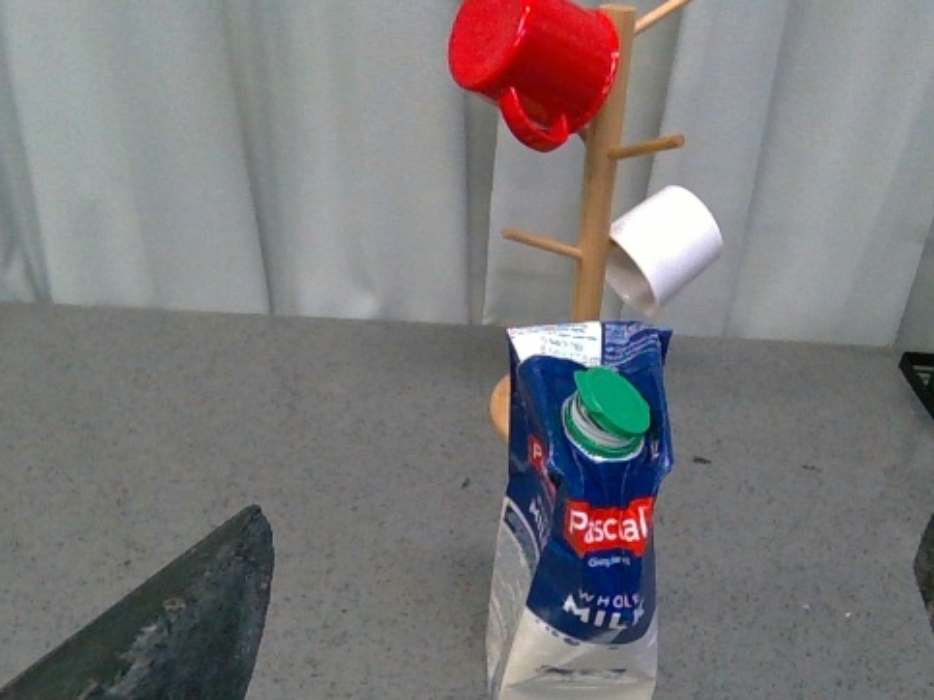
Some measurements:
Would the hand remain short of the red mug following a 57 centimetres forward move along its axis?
no
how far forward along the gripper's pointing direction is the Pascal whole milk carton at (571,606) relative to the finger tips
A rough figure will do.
It's 13 centimetres.
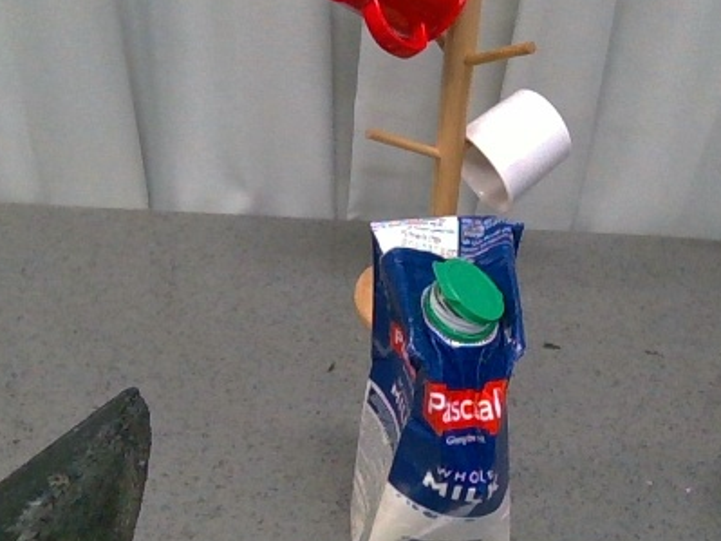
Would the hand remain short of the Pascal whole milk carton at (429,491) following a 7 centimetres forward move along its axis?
yes
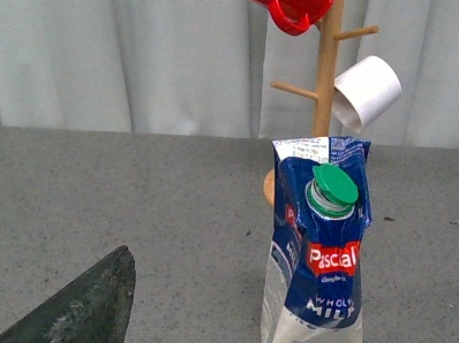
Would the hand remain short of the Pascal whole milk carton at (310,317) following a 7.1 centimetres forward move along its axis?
yes
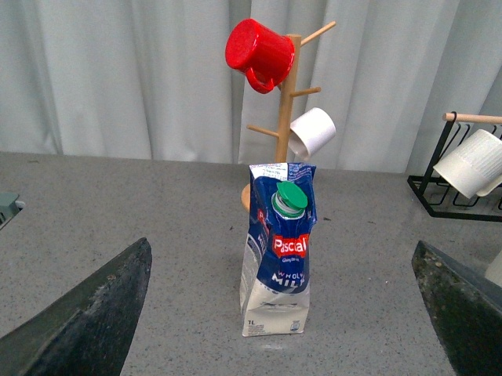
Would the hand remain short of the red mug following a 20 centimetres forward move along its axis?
yes
